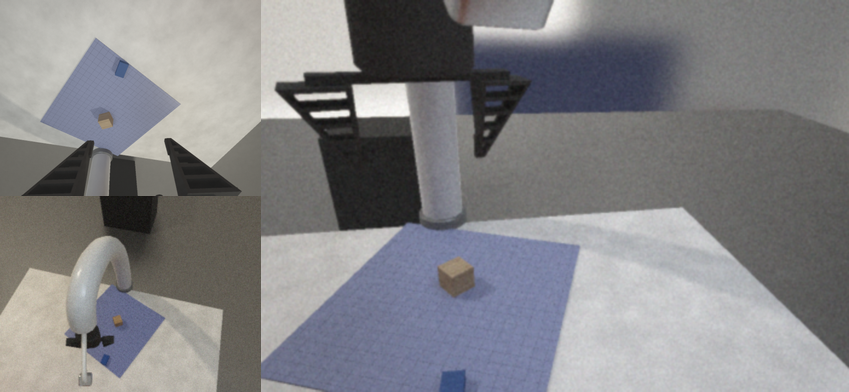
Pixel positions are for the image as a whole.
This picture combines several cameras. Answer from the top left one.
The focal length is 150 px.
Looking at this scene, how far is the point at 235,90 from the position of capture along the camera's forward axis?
0.483 metres

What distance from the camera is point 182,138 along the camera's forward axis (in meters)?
0.607

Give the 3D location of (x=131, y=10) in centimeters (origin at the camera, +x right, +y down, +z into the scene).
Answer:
(0.3, -20.3, 34.1)

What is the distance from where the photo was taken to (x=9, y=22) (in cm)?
34.1

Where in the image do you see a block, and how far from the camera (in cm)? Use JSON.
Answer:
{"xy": [121, 69], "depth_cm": 40.2}

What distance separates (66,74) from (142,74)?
0.220 m

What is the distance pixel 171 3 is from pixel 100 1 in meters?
0.161

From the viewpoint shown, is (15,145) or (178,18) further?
(15,145)

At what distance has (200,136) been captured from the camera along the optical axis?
60.3 centimetres

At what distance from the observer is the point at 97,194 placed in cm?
45.3

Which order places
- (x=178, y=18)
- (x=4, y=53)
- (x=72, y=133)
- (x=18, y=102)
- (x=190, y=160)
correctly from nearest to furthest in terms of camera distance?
(x=190, y=160), (x=178, y=18), (x=4, y=53), (x=18, y=102), (x=72, y=133)

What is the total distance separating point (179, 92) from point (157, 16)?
0.236m

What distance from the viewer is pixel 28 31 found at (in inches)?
13.94

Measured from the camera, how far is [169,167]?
7.862ft

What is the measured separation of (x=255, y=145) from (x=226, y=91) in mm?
2402

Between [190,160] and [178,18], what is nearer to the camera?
[190,160]

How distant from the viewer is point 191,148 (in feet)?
2.120

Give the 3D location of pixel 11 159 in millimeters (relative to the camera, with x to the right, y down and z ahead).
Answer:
(-1667, 861, 2056)
